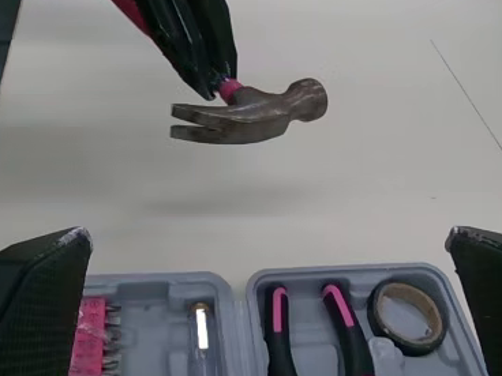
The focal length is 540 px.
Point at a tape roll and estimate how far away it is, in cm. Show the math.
Position in the image: (414, 345)
Endpoints: (372, 294), (441, 341)
Size in pixels = √((441 - 372)² + (341 - 294)²) = 83 px
Real size ≈ 4.3 cm
Distance from the camera = focal length × real size / size in pixels = 540 × 4.3 / 83 = 28.0 cm
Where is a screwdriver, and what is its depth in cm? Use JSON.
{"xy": [205, 361], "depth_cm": 26.8}
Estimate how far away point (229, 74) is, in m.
0.27
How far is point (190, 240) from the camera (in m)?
0.33
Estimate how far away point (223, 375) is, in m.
0.26
